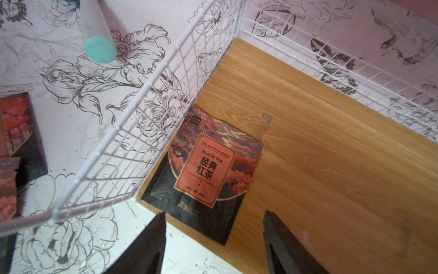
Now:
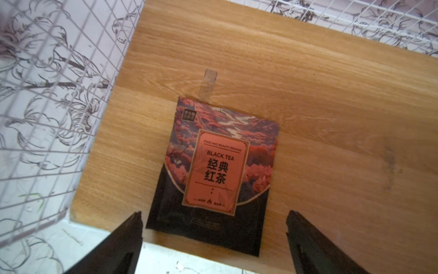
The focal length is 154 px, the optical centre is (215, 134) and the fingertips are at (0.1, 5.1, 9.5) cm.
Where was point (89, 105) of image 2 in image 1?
[168, 110]
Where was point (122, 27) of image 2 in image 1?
[205, 59]
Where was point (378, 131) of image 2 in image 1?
[398, 202]
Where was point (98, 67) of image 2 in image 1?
[181, 84]
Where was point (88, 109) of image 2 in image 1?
[167, 114]
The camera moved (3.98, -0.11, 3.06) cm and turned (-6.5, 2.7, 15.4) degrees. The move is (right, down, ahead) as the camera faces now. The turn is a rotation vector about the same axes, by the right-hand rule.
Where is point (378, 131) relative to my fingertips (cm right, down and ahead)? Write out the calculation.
In image 1: (398, 202)
Lens distortion: small
With the camera's turn undone = (398, 202) rotated by (6.5, -2.7, -15.4) degrees = (386, 134)
Disparity in x = 386 - 378 = 8 px, too small to triangulate
Depth ≈ 12.2 cm
Right of the camera = (x - centre x) * depth / focal length = (378 - 215) * 12.2 / 154 = 12.9 cm
Down from the camera = (y - centre y) * depth / focal length = (131 - 134) * 12.2 / 154 = -0.2 cm
Offset = (right, down, depth) - fingertips = (12.9, -0.2, 12.2) - (0.1, 5.1, 9.5) = (12.8, -5.3, 2.7) cm
Between the fingers? no
